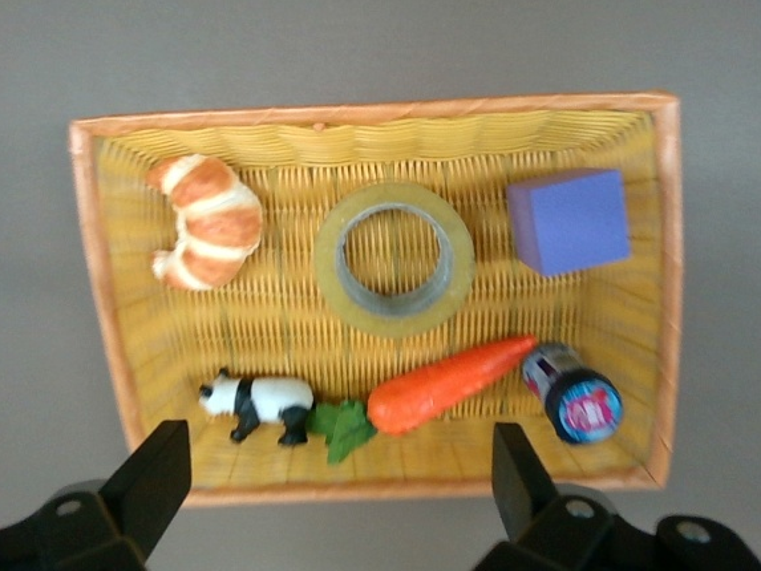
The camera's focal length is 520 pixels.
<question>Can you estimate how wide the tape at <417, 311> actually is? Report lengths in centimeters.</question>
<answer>approx. 10.9 centimeters</answer>
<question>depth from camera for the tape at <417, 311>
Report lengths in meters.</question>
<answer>approx. 0.370 meters</answer>
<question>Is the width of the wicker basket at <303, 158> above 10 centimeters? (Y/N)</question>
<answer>Y</answer>
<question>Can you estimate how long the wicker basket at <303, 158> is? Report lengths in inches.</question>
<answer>approx. 15.7 inches</answer>
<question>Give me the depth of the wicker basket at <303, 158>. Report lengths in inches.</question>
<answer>approx. 15.2 inches</answer>
